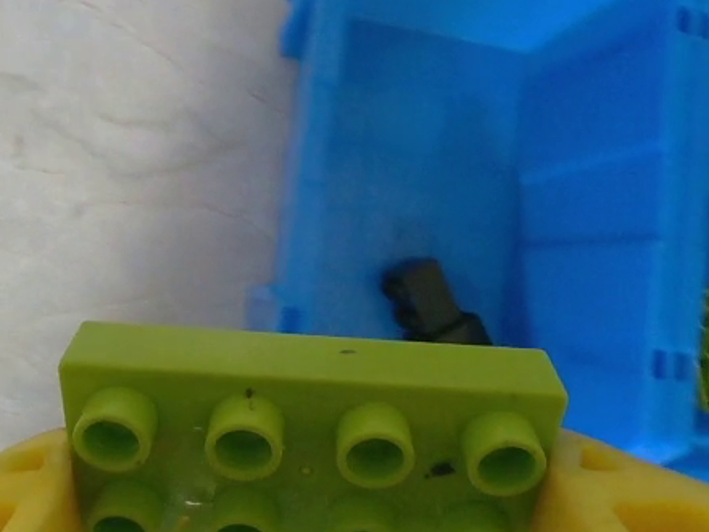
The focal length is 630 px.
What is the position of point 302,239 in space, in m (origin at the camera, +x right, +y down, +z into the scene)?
(-0.018, -0.009, 0.213)

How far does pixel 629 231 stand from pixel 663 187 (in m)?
0.022

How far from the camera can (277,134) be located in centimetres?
32.1

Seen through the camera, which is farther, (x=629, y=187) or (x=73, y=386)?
(x=629, y=187)

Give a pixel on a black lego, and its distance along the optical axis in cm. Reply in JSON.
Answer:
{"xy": [434, 303], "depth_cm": 30.6}

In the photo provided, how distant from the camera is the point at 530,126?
34.1 centimetres

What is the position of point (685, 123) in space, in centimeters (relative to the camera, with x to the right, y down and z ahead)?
(12.8, -5.5, 25.2)

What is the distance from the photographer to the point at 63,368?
7.7 centimetres

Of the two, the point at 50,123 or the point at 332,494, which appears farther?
the point at 50,123

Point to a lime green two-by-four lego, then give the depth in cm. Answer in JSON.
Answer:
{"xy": [313, 455], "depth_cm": 8.5}

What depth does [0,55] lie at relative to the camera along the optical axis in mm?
283

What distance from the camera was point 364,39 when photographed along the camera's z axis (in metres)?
0.331

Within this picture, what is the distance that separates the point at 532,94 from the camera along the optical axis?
34.2 cm

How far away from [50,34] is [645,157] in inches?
10.74

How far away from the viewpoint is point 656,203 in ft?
0.822

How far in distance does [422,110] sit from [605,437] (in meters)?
0.181

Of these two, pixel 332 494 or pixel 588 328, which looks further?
pixel 588 328

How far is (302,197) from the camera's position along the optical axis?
213 mm

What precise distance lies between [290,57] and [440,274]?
0.135m
